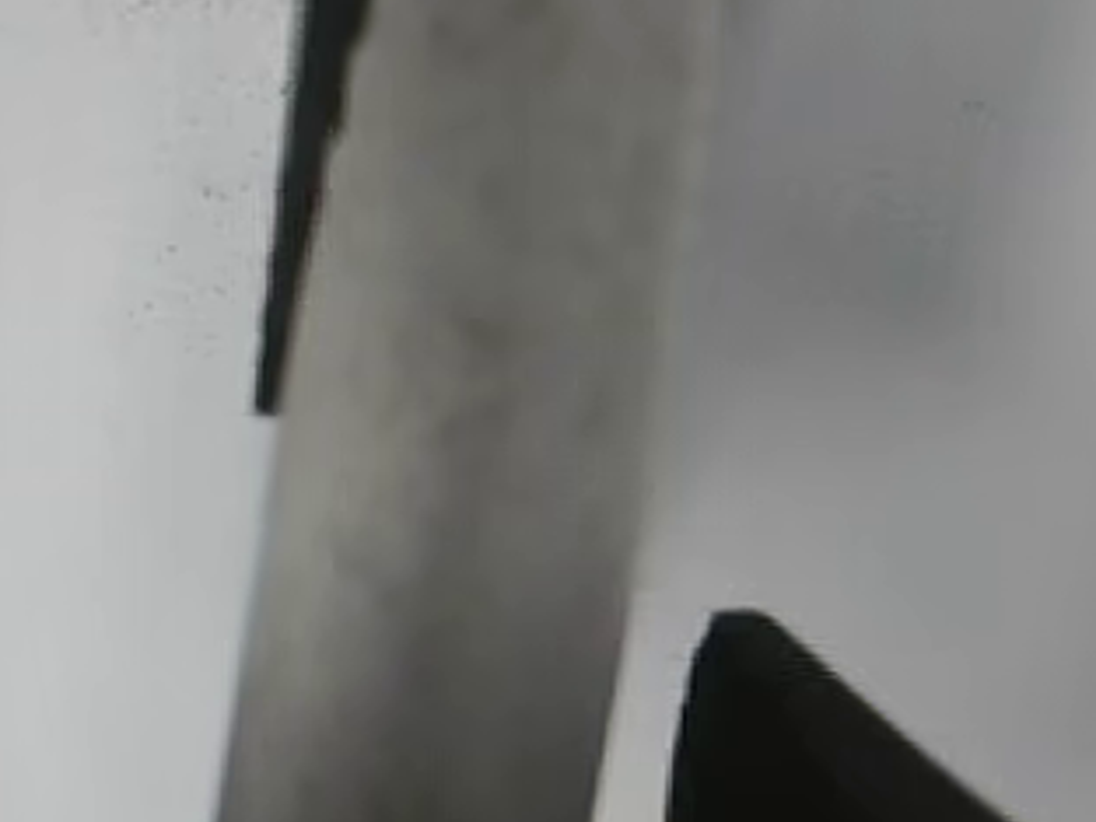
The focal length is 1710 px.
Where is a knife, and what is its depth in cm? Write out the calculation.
Position in the image: (435, 438)
Edges: (276, 440), (639, 498)
Size in pixels = √((639 - 276)² + (498 - 440)²) = 368 px
True size ≈ 1.6 cm
Distance from the camera = focal length · true size / size in pixels = 1710 · 1.6 / 368 = 7.4 cm
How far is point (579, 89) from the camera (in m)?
0.069
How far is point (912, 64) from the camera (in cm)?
21.0
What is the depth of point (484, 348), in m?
0.071
